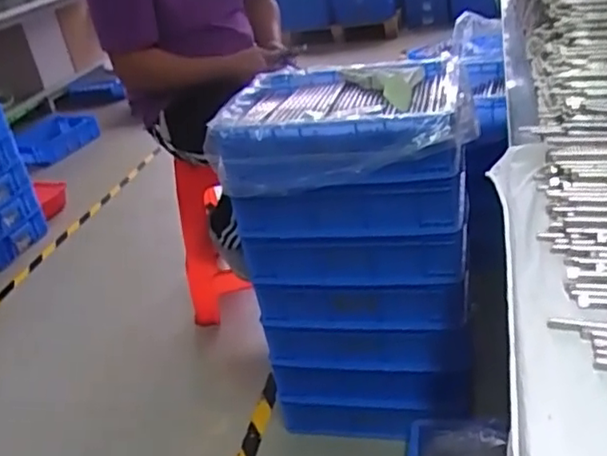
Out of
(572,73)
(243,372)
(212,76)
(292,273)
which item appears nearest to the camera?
(572,73)

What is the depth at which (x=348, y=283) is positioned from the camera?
3.726 feet

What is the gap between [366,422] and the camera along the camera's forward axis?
1.312m

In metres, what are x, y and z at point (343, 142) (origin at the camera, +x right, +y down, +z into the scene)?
(0.064, -0.137, 1.011)

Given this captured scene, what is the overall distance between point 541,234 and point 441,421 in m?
0.707

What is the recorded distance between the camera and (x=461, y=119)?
989 mm

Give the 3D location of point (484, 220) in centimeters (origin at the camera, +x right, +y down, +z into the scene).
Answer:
(42.5, -1.8, 147.3)

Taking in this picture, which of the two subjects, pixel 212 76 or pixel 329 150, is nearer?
pixel 329 150

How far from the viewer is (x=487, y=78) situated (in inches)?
64.01

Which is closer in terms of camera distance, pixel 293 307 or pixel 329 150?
pixel 329 150

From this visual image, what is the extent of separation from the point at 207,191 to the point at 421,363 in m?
0.766

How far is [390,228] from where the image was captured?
105.9 cm

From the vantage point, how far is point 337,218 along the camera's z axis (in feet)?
3.520

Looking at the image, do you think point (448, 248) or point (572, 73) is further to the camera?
point (448, 248)

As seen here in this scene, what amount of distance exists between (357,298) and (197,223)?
2.331ft

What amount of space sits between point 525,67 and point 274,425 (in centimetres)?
88.9

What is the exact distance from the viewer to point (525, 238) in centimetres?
59.6

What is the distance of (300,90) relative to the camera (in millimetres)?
1216

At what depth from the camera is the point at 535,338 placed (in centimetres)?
47.6

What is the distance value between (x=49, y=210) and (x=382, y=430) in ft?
6.153

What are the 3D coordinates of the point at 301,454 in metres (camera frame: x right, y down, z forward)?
(-0.005, 0.493, 1.388)

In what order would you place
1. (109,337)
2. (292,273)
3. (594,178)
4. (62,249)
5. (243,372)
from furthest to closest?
(62,249)
(109,337)
(243,372)
(292,273)
(594,178)

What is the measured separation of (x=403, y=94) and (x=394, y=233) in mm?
249
